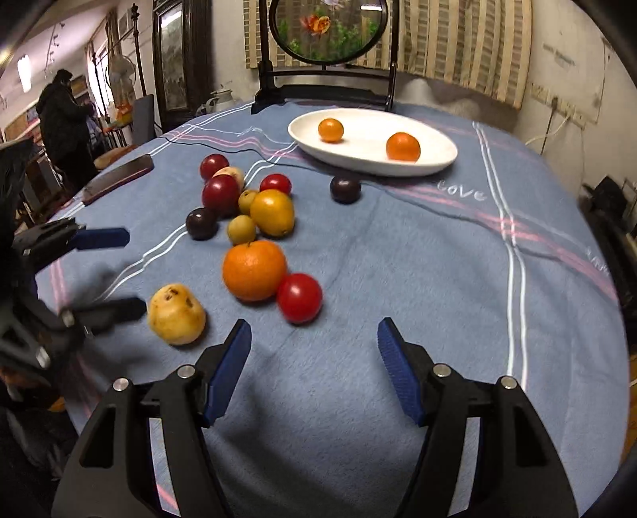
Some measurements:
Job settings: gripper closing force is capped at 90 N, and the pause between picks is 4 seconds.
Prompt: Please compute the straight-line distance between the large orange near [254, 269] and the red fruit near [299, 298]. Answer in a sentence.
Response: My estimate is 3.2 cm.

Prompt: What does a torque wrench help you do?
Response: It helps you tighten a bolt or nut to a specific torque.

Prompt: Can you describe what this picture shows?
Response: Black gripper jaws with blue pads reach over a cloth-covered table holding a group of small round fruits and an oval plate with two more on it.

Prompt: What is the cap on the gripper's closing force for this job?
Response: The gripper's closing force is capped at 90 N.

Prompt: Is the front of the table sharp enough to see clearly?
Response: Yes, the items and gripper at the front of the table are clear and reasonably well lit.

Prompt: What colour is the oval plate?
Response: White

